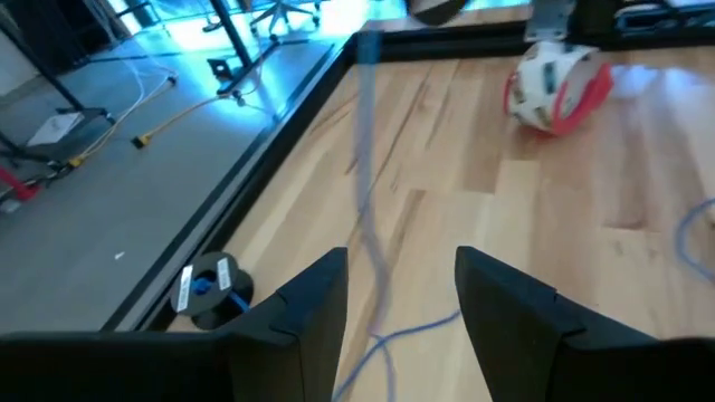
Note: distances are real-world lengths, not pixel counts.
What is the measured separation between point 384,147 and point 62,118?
327.6cm

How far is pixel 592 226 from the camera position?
0.310 meters

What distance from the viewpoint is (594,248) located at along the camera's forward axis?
0.296 meters

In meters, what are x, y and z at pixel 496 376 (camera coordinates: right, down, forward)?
(0.029, 0.037, 0.077)

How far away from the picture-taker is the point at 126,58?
3.733 meters

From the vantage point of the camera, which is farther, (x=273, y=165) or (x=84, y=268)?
(x=84, y=268)

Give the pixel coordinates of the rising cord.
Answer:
(368, 190)

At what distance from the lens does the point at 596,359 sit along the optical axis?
4.8cm

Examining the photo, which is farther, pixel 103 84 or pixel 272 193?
pixel 103 84

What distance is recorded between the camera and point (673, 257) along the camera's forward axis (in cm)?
27.5

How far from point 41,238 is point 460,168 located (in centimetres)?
241.5

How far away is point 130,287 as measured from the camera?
1.532 metres

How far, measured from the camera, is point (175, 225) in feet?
5.729

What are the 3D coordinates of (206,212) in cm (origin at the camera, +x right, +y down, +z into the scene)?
(-75.4, 4.1, 175.8)

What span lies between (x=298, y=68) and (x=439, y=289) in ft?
8.508

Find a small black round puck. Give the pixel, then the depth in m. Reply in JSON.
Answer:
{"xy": [207, 292], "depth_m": 0.327}

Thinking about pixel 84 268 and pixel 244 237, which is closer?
pixel 244 237

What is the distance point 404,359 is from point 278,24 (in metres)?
3.414

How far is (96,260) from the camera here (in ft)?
5.594
